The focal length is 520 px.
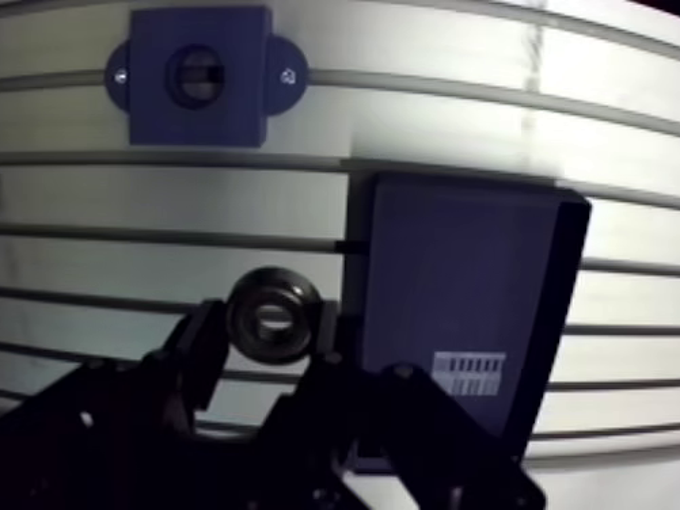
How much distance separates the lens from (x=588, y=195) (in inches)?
11.89

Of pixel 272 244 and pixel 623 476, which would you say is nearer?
pixel 272 244

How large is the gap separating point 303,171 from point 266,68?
65 millimetres

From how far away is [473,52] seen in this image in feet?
0.882

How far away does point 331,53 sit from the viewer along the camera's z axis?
0.891 ft

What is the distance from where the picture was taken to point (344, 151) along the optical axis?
0.292 m

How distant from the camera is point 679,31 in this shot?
25.5 cm

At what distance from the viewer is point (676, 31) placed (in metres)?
0.256

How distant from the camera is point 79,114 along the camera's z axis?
0.283 m

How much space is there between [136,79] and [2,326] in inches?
9.13

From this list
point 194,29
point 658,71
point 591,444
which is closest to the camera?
point 194,29

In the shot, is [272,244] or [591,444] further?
[591,444]

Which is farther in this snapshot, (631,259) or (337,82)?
(631,259)

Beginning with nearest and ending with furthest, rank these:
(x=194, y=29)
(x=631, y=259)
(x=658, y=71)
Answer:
1. (x=194, y=29)
2. (x=658, y=71)
3. (x=631, y=259)

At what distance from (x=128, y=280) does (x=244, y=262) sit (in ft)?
0.272

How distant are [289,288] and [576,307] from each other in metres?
0.237

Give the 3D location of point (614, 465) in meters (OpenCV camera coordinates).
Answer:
(0.237, 0.183, 0.379)

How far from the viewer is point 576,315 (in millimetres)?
332

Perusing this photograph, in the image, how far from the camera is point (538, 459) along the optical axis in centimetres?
38.6

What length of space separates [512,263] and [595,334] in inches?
3.83

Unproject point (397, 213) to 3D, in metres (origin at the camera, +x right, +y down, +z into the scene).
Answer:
(0.033, -0.024, 0.300)

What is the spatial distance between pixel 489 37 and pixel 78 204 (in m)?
0.270

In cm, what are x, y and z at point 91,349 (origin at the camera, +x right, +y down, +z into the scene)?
(-18.3, 6.8, 34.6)
